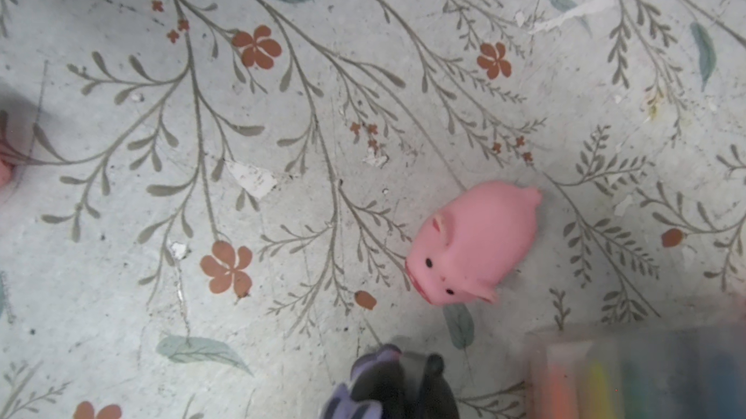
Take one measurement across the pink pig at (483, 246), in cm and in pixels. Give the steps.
Physical span ≈ 3.2 cm
Edge pixels: (434, 214), (514, 266)
Span in the image = √((514 − 434)² + (266 − 214)²) = 95 px
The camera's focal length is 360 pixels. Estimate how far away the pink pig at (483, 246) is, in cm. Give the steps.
Depth = focal length × physical span / span in the image = 360 × 3.2 / 95 = 12.1 cm
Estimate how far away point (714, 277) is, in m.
0.157
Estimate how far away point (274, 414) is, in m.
0.128
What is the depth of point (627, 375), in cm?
13.5
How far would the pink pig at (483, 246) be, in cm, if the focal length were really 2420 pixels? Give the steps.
Depth = focal length × physical span / span in the image = 2420 × 3.2 / 95 = 81.5 cm
